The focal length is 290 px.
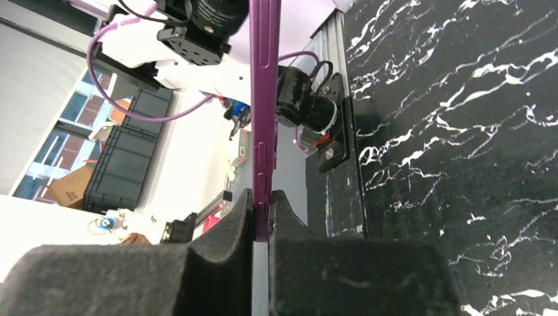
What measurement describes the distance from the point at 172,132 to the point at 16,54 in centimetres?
148.2

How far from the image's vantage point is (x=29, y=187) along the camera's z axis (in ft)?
7.02

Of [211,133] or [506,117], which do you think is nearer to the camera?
[506,117]

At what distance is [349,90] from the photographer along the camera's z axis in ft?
1.69

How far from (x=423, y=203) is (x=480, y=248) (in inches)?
2.84

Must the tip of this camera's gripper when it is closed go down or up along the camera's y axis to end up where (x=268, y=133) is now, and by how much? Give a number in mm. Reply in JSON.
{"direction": "up", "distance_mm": 28}

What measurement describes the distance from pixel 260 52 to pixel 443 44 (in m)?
0.36

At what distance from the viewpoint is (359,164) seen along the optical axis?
426 millimetres

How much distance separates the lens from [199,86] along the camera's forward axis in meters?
0.48

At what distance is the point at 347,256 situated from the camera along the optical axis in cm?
3.2

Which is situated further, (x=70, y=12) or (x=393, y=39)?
(x=70, y=12)

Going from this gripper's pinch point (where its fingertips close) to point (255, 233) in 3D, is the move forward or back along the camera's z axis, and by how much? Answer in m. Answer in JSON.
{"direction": "back", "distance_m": 0.046}

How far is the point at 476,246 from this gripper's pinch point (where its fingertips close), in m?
0.22

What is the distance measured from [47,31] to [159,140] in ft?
5.02

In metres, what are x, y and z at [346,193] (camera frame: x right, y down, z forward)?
(0.101, 0.049, 0.430)

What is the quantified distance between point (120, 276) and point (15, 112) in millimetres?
3067

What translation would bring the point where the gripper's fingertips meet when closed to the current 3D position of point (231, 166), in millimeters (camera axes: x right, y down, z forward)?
(-146, -1, 760)

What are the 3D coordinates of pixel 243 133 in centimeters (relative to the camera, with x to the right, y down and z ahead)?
(-11.2, -8.5, 89.9)

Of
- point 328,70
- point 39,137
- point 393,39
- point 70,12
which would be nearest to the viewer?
point 393,39

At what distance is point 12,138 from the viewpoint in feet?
7.17

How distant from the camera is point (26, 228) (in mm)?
1657

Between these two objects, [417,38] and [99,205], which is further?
[99,205]

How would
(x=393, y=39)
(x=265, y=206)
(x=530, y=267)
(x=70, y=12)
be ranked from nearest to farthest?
(x=265, y=206), (x=530, y=267), (x=393, y=39), (x=70, y=12)

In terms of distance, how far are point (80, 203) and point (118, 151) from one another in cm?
44.1

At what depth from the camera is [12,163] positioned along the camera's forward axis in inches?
84.19

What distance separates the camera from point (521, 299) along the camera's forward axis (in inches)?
8.61

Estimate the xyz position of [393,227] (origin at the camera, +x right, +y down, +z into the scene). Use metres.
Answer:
(0.136, 0.079, 0.339)
